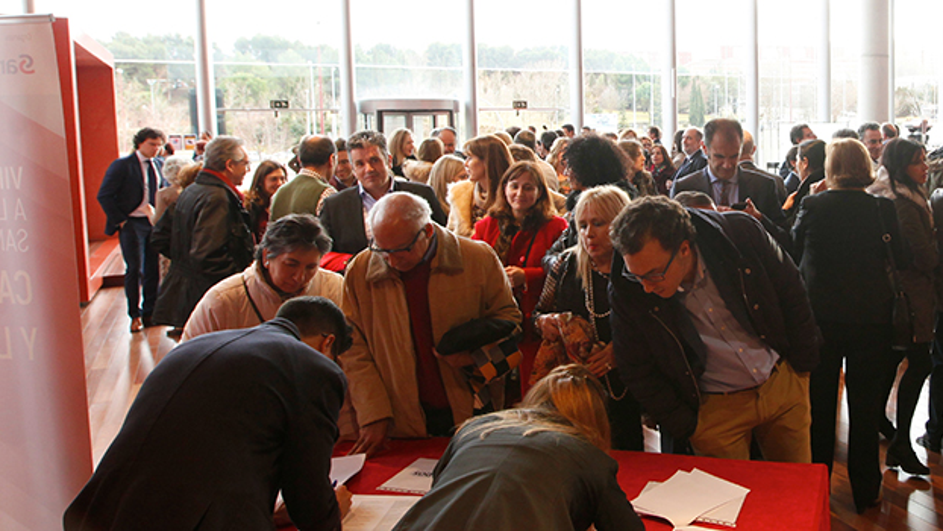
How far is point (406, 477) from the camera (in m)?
2.434
